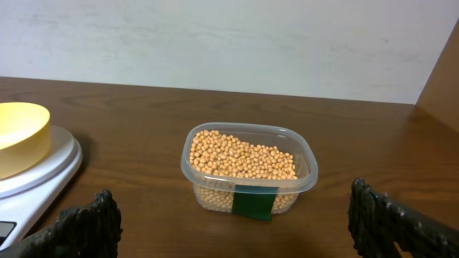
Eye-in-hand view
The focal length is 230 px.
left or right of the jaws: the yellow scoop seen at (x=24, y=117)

left

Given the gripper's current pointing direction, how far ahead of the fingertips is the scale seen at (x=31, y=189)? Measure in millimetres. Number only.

140

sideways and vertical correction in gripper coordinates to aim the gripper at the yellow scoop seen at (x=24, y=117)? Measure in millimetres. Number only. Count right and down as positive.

[-274, 44]

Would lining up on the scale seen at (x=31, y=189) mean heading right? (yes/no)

no

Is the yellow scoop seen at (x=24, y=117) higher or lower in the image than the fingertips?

higher

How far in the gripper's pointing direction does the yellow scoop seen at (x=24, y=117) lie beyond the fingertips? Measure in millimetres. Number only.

214

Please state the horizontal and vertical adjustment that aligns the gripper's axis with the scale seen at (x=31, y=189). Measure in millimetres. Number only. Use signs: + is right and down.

[-229, 105]

